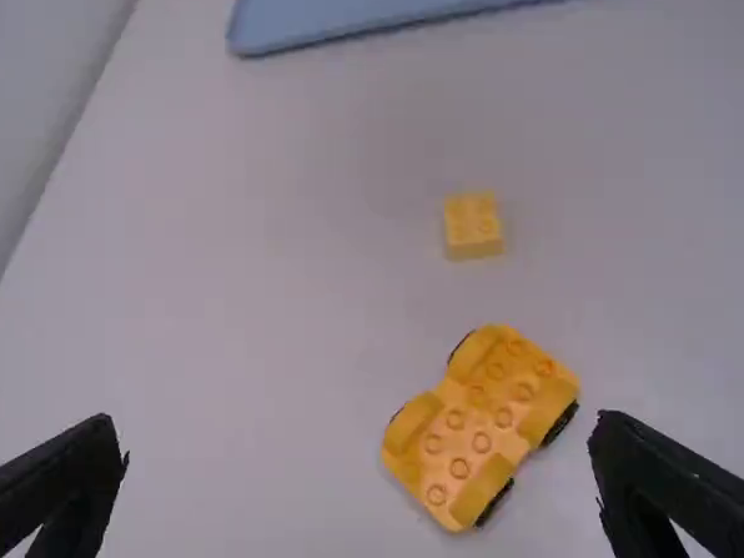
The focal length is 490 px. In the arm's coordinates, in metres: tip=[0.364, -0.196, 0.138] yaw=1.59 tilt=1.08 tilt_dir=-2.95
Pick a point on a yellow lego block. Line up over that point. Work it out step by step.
Yellow lego block: pixel (457, 445)
Where the gripper would land: (462, 521)
Offset right in the picture ~ 0.002 m
Offset up in the picture ~ 0.031 m
Picture right, in the arm's axes = (cos(yaw), sin(yaw)) = (cos(1.59), sin(1.59)) = (-0.019, 1.000)
Picture up, in the arm's axes = (-sin(yaw), cos(yaw)) = (-1.000, -0.019)
Move = offset right * picture right + offset up * picture up = 0.002 * (-0.019, 1.000) + 0.031 * (-1.000, -0.019) = (-0.031, 0.001) m
Target = tip + move = (0.364, -0.196) + (-0.031, 0.001) = (0.333, -0.195) m
Distance to move = sqrt((-0.031)**2 + 0.001**2) = 0.031 m
Lined up before moving (within 0.02 m)? 0.031 >= 0.02, so no
